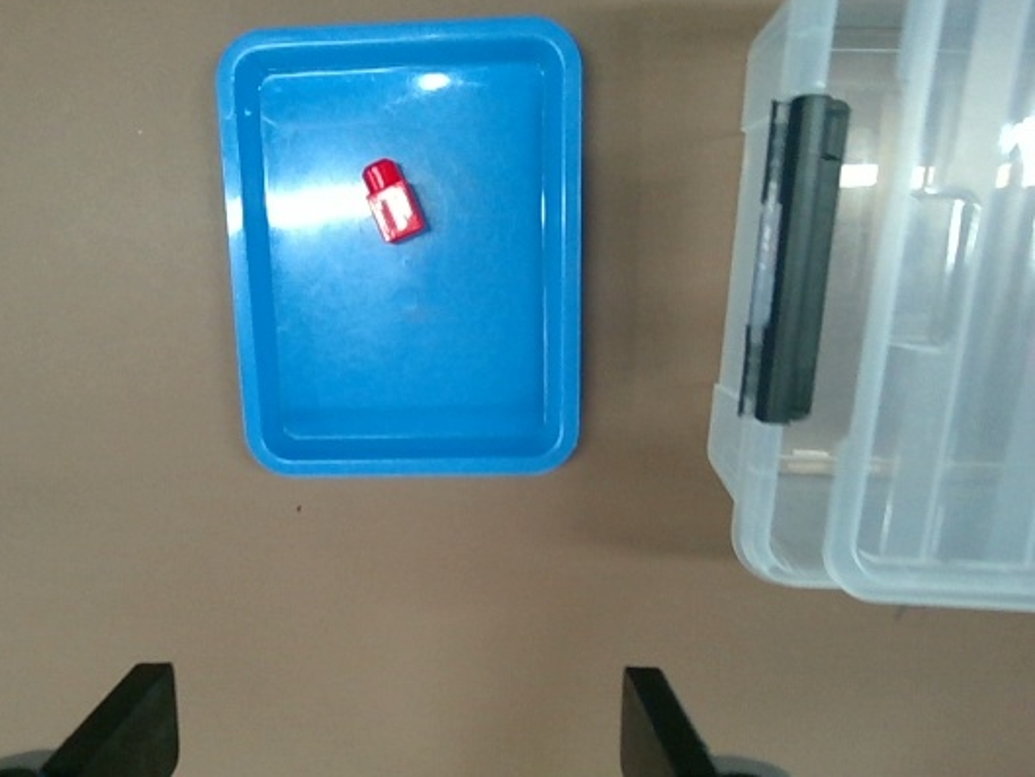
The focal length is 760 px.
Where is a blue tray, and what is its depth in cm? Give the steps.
Location: (421, 353)
Endpoints: (398, 23), (403, 471)
Apparent span = √((403 - 398)² + (471 - 23)²) = 448 px
Physical span ≈ 32.6 cm
Distance = focal length × physical span / apparent span = 760 × 32.6 / 448 = 55.3 cm
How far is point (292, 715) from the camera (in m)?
0.684
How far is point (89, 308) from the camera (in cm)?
61.2
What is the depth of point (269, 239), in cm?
59.0
